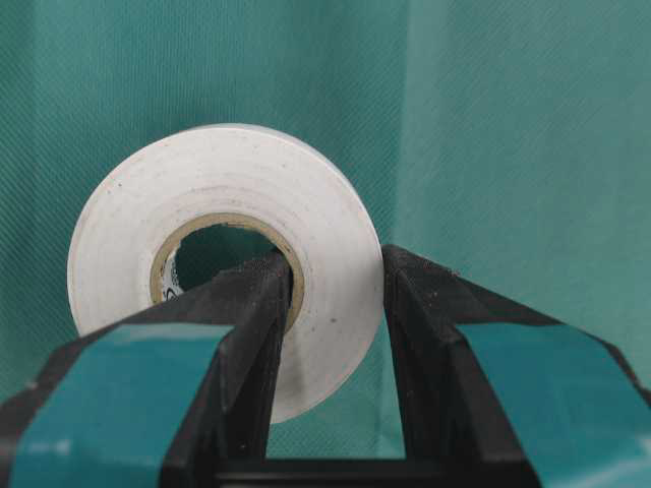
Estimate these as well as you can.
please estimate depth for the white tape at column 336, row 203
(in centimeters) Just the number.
14.4
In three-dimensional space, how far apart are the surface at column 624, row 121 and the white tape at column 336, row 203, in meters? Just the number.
0.124
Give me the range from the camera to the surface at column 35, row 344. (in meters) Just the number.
0.193
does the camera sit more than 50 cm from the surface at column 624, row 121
no
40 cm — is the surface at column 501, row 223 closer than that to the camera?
yes
